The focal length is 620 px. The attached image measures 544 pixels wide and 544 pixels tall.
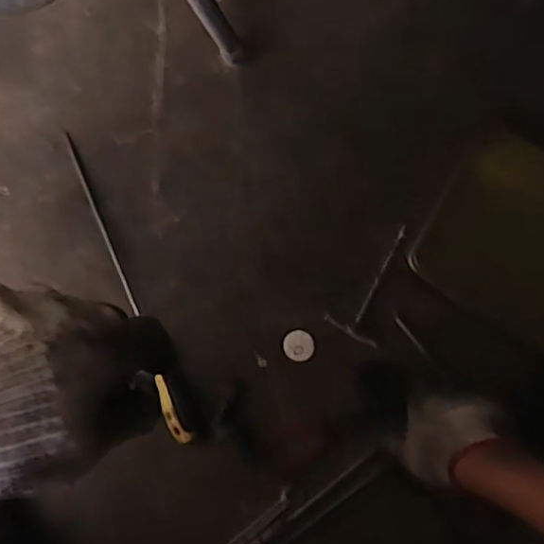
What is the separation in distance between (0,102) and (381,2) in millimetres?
544

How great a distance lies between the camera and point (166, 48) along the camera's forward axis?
0.826m

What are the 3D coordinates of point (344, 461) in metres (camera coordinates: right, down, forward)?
(0.079, 0.214, 0.737)

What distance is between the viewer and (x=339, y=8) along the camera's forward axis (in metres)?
0.909

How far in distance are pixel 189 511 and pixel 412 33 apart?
2.211 feet

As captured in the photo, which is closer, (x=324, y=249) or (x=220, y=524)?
(x=220, y=524)

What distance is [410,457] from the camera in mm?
644

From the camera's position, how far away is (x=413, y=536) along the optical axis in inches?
28.32

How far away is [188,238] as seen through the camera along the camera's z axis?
2.524 ft

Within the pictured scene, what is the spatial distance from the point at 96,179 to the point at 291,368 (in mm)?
336

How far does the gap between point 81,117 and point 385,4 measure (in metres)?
0.453

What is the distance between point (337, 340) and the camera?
0.769m

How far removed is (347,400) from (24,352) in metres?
0.557

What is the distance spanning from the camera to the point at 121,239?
2.445ft

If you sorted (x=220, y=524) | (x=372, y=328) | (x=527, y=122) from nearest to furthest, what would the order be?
(x=220, y=524), (x=372, y=328), (x=527, y=122)

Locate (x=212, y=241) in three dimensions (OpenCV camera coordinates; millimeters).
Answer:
(-76, -39, 774)

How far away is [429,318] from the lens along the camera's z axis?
0.808 metres

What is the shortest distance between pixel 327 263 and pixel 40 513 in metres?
0.436

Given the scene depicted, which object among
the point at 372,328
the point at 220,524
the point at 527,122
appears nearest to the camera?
the point at 220,524

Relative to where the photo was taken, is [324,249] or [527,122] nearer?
[324,249]

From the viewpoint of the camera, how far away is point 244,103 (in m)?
0.826

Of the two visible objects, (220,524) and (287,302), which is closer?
(220,524)

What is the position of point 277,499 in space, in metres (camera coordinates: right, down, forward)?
(0.003, 0.254, 0.719)
